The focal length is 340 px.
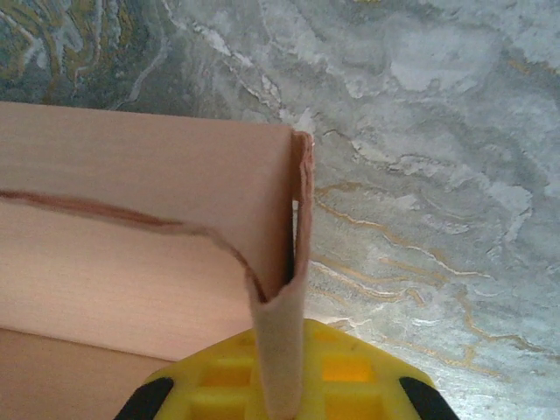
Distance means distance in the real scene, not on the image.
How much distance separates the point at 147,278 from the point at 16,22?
0.080 meters

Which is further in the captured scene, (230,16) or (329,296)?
(329,296)

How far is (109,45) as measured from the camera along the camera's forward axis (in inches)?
3.61

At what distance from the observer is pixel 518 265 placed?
102mm

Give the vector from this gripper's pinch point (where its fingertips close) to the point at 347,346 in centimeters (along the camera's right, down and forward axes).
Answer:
(1.4, -0.5, -1.8)

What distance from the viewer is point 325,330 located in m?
0.084

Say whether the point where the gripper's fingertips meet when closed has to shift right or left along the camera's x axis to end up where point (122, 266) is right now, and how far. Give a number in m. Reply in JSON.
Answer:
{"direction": "left", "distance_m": 0.049}

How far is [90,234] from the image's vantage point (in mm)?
98

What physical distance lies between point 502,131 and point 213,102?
0.077 meters

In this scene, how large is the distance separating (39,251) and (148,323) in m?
0.041

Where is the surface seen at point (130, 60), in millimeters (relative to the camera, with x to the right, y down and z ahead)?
(-41, -41, 93)

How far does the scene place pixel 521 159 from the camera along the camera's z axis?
0.294ft

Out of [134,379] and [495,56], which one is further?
[134,379]

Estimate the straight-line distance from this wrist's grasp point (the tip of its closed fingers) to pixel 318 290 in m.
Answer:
0.026

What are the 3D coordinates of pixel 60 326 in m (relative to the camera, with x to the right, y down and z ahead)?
(-0.084, 0.044, 0.129)

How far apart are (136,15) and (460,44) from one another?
0.267ft

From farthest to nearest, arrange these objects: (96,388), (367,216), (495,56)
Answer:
(96,388) → (367,216) → (495,56)

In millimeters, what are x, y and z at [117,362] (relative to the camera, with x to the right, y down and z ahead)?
(-63, 59, 130)

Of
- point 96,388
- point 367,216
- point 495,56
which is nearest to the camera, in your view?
point 495,56

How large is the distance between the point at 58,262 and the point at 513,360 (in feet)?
0.509

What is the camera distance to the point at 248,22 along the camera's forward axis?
85 millimetres

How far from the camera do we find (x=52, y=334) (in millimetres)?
133

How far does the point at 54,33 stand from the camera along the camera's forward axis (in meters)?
0.092

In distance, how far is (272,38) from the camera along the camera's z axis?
8.6cm

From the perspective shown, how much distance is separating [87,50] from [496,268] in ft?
0.440

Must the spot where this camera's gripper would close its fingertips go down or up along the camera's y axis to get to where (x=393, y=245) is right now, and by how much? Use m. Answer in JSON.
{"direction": "up", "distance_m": 0.025}

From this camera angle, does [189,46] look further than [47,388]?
No
